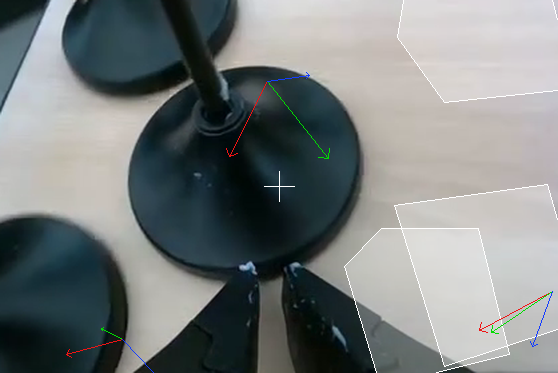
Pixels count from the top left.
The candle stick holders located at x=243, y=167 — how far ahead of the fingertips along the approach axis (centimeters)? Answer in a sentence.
Ignoring sideways offset, the candle stick holders located at x=243, y=167 are ahead of the fingertips along the tool axis by 2.4 centimetres.

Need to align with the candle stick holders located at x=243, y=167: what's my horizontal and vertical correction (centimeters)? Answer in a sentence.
Depth aside, aligning with the candle stick holders located at x=243, y=167 needs a move of 0.5 centimetres to the left and 2.3 centimetres up.

